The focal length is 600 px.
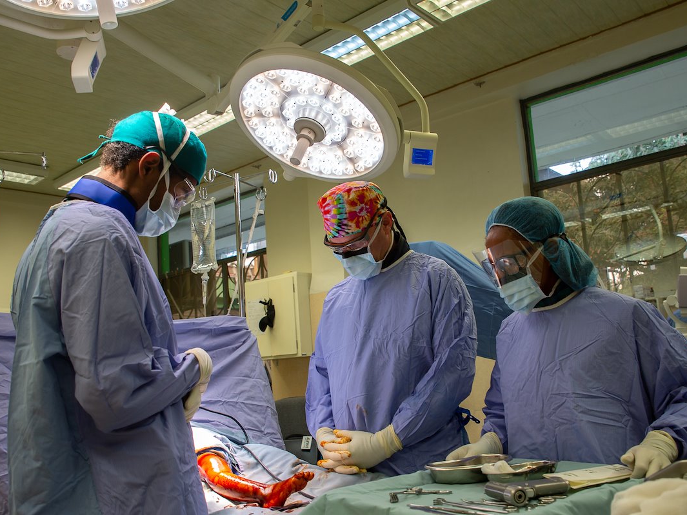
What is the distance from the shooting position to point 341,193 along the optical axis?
2.01 metres

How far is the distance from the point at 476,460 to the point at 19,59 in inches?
167

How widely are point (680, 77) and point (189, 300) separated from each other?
5.30 m

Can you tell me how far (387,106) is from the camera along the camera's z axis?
4.91ft

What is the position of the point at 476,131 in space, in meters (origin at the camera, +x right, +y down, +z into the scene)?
(1.07, -1.01, 4.83)

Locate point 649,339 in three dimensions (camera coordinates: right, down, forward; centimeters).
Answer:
(77, 21, 151)

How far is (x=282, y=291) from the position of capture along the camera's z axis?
5472 millimetres

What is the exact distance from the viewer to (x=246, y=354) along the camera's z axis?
2.78 meters

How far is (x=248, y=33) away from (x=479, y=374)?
9.60ft

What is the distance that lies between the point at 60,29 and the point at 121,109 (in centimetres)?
266

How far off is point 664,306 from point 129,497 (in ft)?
10.6

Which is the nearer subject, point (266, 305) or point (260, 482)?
point (260, 482)

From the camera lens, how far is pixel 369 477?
1764mm

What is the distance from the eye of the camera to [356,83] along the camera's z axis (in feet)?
4.66

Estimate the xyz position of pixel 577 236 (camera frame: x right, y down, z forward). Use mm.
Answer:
(1757, -155, 4505)

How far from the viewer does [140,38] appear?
368 centimetres

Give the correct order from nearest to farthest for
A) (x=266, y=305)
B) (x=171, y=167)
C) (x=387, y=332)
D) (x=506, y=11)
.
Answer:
(x=171, y=167) < (x=387, y=332) < (x=506, y=11) < (x=266, y=305)

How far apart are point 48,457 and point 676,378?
1414mm

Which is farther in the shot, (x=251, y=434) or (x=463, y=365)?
(x=251, y=434)

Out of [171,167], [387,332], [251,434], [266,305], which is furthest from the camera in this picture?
[266,305]

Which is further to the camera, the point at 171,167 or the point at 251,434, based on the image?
the point at 251,434

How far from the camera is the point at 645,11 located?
3991mm

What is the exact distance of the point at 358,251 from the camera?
6.67 ft
